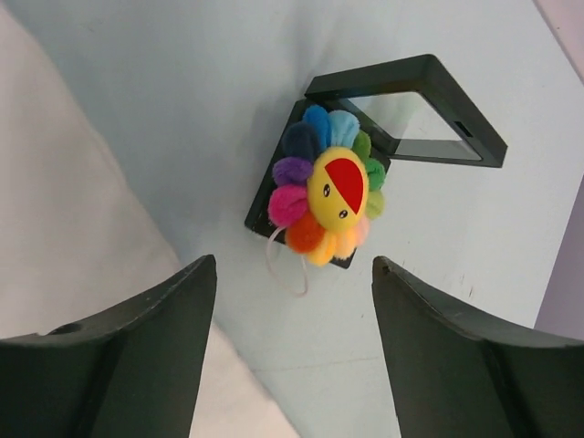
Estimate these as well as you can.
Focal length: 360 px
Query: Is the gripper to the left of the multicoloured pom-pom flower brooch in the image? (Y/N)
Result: Y
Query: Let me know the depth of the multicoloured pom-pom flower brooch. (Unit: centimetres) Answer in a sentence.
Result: Seen from the camera, the multicoloured pom-pom flower brooch lies at a depth of 16 cm.
